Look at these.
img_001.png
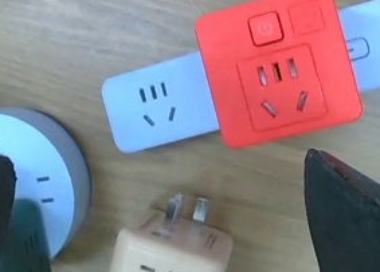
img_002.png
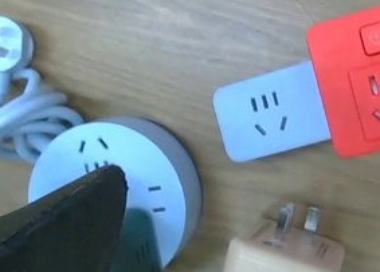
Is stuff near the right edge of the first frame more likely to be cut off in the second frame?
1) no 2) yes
2
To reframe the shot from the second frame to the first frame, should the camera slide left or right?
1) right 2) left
1
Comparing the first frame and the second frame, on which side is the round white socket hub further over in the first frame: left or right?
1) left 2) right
1
